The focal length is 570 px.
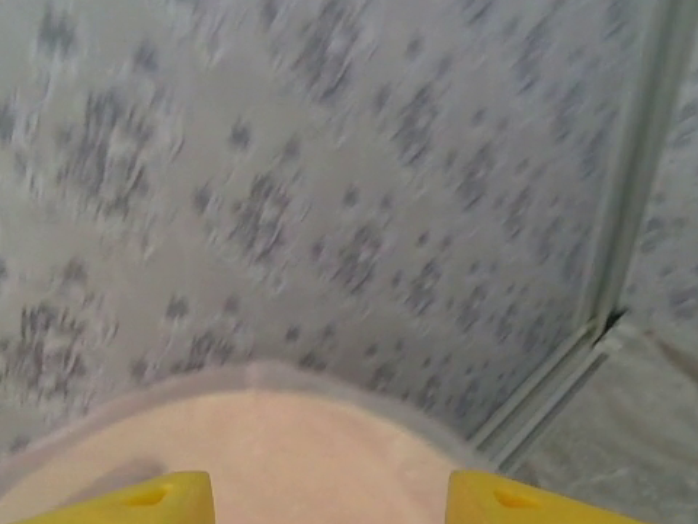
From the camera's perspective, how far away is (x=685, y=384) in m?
0.595

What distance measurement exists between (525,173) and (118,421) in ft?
1.137

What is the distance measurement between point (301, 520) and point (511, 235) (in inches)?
11.32

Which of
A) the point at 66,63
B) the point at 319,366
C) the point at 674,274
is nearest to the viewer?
the point at 66,63

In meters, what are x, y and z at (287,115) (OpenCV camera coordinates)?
(-0.029, -0.068, 0.268)

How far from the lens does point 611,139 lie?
54.6 cm

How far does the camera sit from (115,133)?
0.213 metres

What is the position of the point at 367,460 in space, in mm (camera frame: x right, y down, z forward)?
(9, 103, 292)

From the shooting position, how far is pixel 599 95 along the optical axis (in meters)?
0.490

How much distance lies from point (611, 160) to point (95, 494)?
0.526 metres

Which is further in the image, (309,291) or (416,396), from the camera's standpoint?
(416,396)

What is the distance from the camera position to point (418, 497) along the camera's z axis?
0.290 m

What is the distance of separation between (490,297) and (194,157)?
13.24 inches

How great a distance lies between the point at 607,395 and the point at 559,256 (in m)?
0.155

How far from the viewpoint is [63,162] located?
204mm

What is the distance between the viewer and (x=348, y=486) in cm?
30.7

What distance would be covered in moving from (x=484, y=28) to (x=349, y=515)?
0.964 feet

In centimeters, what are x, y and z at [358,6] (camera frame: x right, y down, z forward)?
(0.4, -11.9, 27.1)

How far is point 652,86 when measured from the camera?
0.523 meters

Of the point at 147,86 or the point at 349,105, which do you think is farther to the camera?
the point at 349,105

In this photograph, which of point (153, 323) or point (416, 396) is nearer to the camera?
point (153, 323)

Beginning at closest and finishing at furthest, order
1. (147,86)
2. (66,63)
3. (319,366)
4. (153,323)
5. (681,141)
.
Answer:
(66,63), (147,86), (153,323), (319,366), (681,141)

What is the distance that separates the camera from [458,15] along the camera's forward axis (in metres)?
0.325
